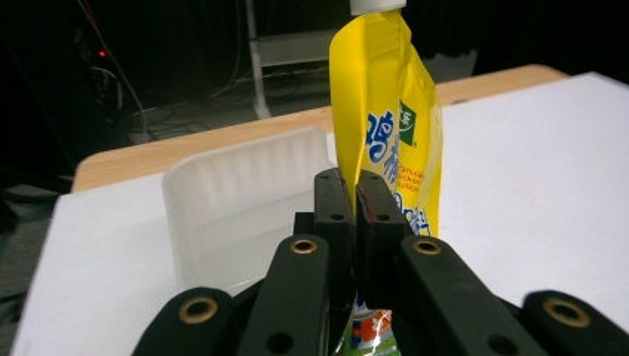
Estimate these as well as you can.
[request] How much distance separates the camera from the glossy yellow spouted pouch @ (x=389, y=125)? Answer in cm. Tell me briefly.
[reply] The glossy yellow spouted pouch @ (x=389, y=125) lies at roughly 11.7cm from the camera.
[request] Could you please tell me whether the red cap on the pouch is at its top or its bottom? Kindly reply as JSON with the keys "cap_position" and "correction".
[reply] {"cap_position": "top", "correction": "The cap is white, not red."}
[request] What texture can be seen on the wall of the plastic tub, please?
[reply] The tub's wall has a ribbed texture with upright ridges.
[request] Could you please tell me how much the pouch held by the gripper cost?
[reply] I'm sorry, but the photo doesn't show what the pouch cost, so I can't tell.
